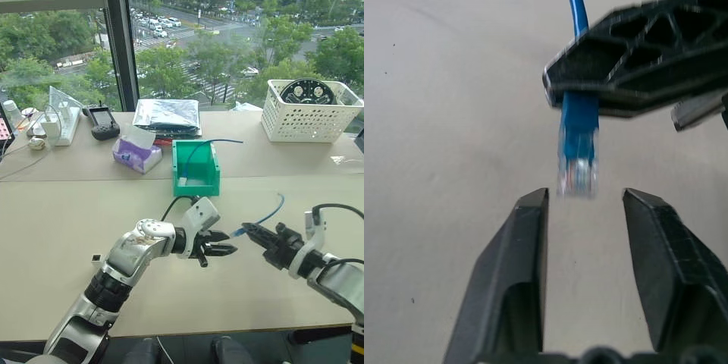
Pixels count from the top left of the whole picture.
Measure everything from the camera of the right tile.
Is the separation between the surface at (464, 201) and the camera under 35 cm? True or false?

True

Is the separation between the surface at (379, 215) and the camera under 20 cm? True or false?

True

Is the separation between the surface at (438, 183) and the camera under 30 cm? True or false?

True

Is the separation between the surface at (561, 87) and the camera under 20 cm? True or false?

True

Is the separation between the surface at (460, 64) and the camera under 10 cm? True or false?

False

Is the separation between the surface at (412, 226) and the camera under 7.2 cm? True or false?

False

Estimate how far from the lens the surface at (699, 153) is. Use centimeters.

About 21.4 cm

Based on this photo, what's the distance between the surface at (464, 201) and the surface at (561, 87), in centimeters?

About 8.8 cm

